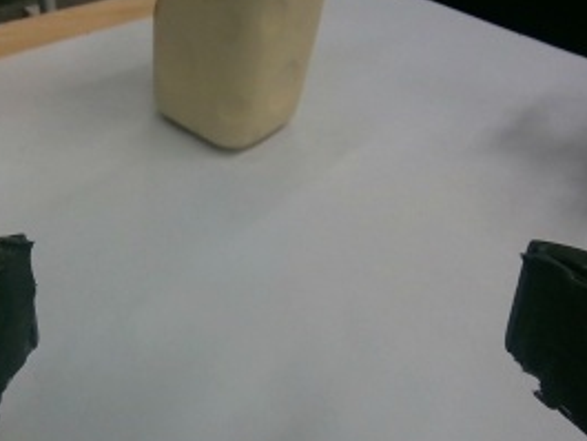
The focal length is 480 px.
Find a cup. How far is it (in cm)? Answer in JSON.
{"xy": [235, 52], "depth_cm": 26.2}
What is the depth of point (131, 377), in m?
0.197
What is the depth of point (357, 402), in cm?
20.3
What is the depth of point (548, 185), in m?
0.338
